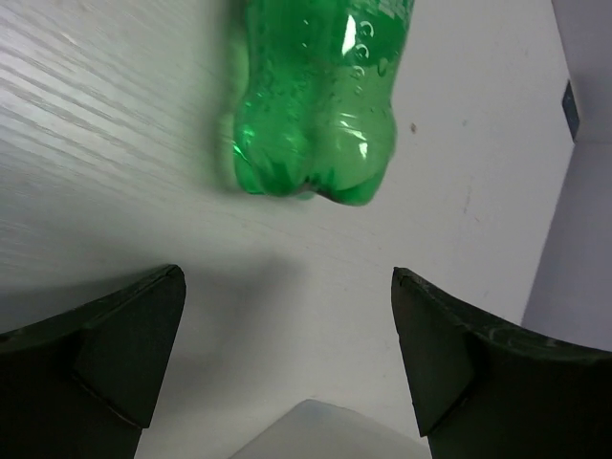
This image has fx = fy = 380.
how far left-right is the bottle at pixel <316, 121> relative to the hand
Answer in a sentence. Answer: The left/right gap between the gripper fingers and the bottle at pixel <316, 121> measures 1.1 centimetres to the right.
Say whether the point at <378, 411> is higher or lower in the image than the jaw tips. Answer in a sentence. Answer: The point at <378, 411> is lower in the image.
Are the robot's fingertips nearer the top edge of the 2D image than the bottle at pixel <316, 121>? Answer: No.
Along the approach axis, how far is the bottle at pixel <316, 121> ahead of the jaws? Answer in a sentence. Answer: Moving straight along its axis, the tool tip reaches the level of the bottle at pixel <316, 121> after 2.3 centimetres.
